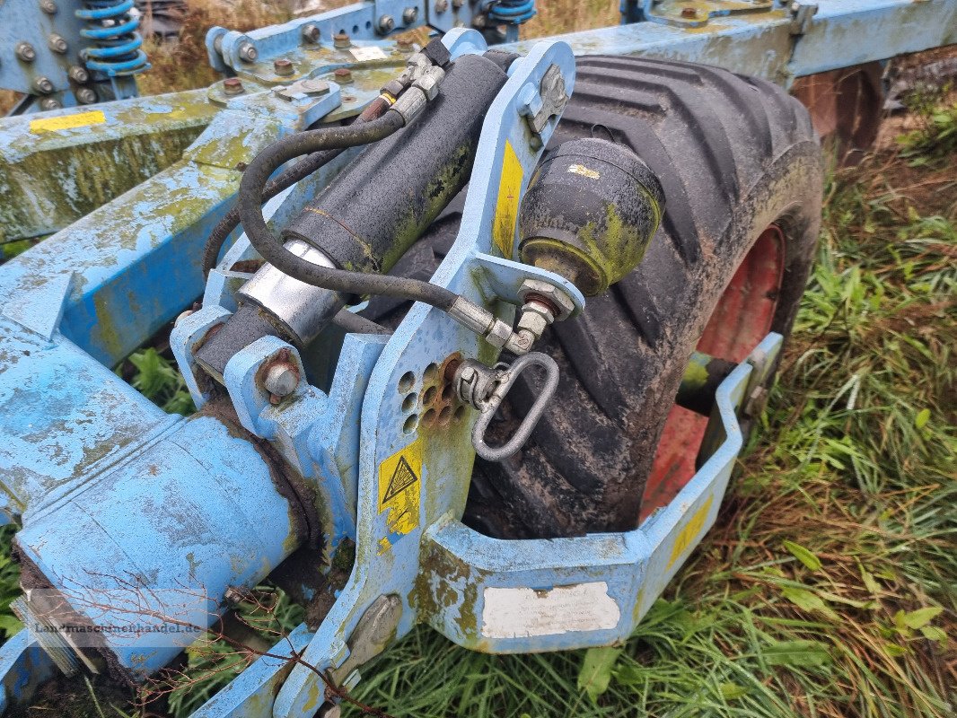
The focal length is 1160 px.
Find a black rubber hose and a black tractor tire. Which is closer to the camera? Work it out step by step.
Black rubber hose: at (303, 266), depth ≈ 109.8 cm
Black tractor tire: at (654, 305), depth ≈ 135.1 cm
Comparison: 109.8 < 135.1
Answer: black rubber hose
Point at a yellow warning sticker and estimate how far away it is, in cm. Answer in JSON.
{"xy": [507, 202], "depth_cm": 124.0}
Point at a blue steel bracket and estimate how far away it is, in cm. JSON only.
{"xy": [575, 567], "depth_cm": 127.0}
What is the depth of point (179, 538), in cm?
113.6
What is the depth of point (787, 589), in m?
1.70
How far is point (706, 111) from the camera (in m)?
1.47
